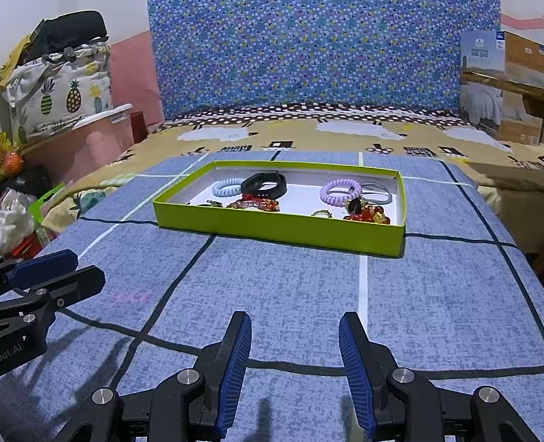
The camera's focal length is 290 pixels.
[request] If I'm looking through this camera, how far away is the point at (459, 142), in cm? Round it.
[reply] Roughly 90 cm.
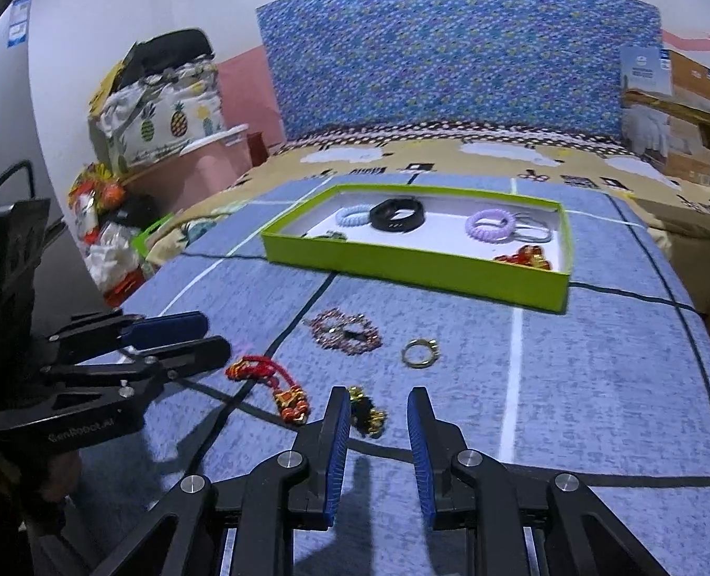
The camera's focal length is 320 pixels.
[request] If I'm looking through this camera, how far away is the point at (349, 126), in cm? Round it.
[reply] Roughly 145 cm.
